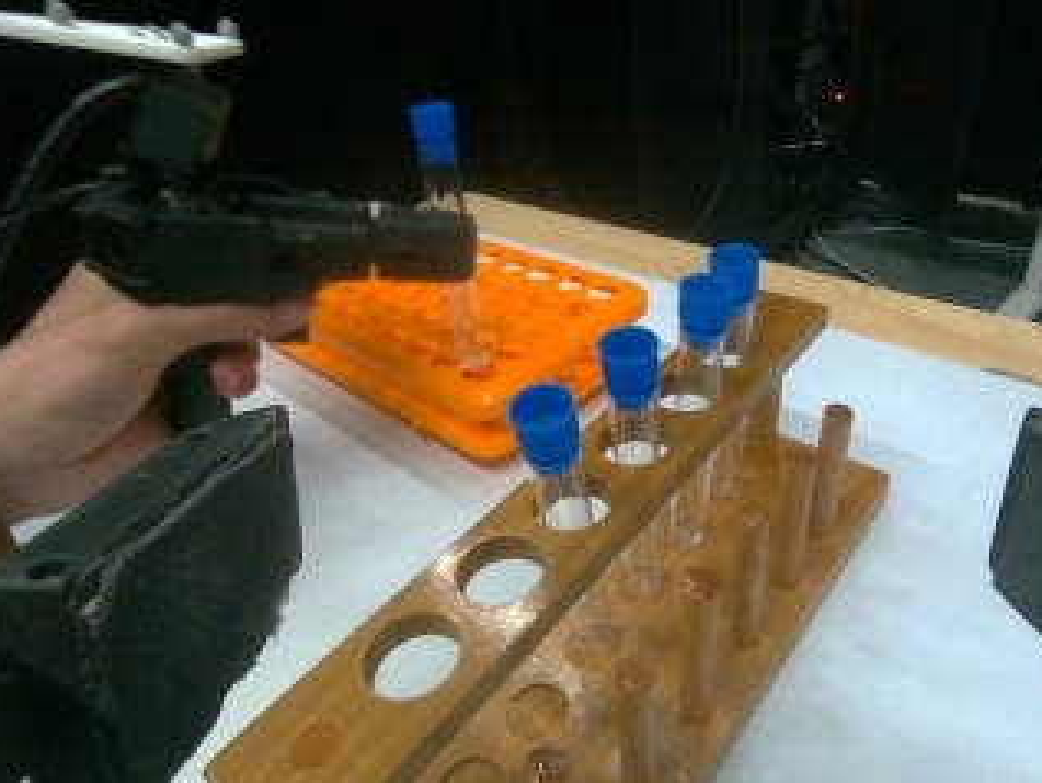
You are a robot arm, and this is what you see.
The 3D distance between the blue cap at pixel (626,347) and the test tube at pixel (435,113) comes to 14 cm.
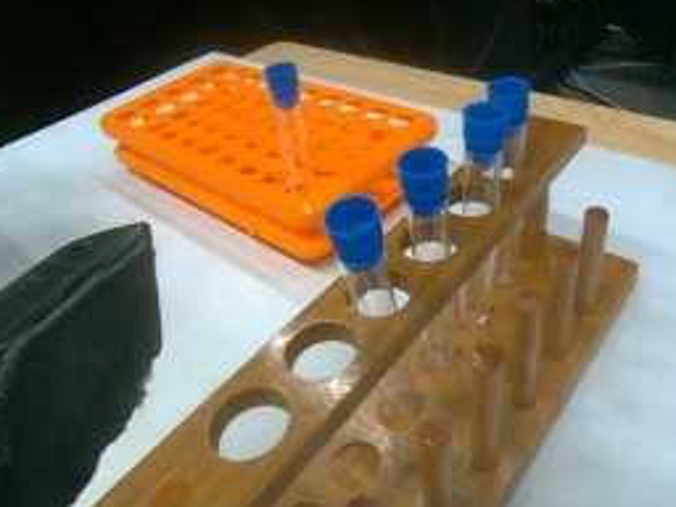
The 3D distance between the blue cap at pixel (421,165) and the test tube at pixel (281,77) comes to 12 cm.
